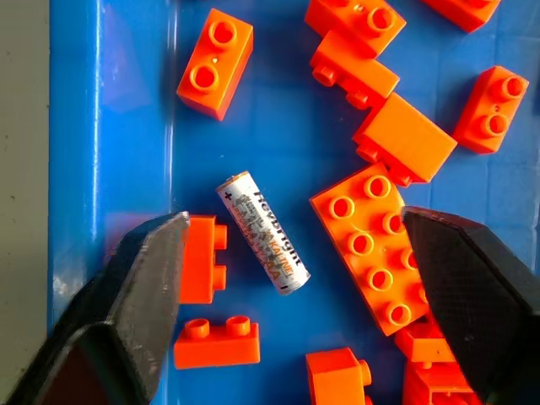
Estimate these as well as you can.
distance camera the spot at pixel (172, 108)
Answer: 12.9 centimetres
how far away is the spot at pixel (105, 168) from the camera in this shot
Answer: 7.9 centimetres
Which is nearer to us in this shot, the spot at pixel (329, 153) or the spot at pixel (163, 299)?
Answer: the spot at pixel (163, 299)
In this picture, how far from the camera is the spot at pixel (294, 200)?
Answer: 13.5 centimetres
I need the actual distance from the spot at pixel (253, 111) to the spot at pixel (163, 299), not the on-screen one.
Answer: 8.3 centimetres
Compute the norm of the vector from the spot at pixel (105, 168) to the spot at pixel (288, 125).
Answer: 7.6 centimetres
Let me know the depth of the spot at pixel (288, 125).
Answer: 13.4 centimetres
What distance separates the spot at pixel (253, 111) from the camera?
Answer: 13.3 centimetres
